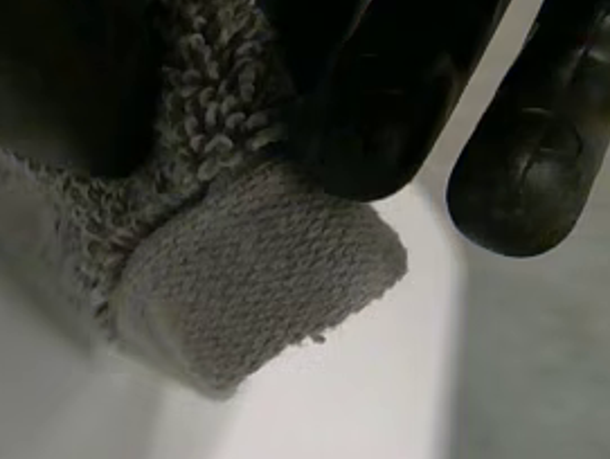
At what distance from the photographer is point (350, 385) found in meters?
0.35

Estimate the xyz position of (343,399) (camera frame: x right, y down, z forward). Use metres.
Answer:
(0.014, 0.065, 0.340)

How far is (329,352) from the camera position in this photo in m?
0.35

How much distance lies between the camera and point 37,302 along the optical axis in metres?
0.23

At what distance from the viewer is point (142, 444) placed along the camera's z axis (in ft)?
0.75

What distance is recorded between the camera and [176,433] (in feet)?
0.80

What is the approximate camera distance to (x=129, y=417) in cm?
23.1

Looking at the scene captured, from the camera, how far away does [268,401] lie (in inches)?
11.43

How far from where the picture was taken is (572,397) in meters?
0.63

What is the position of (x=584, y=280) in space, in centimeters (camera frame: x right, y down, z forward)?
(18.4, 3.4, 60.2)

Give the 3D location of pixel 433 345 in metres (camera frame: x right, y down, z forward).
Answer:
(0.064, 0.058, 0.450)

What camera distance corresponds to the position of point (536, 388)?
63.6cm
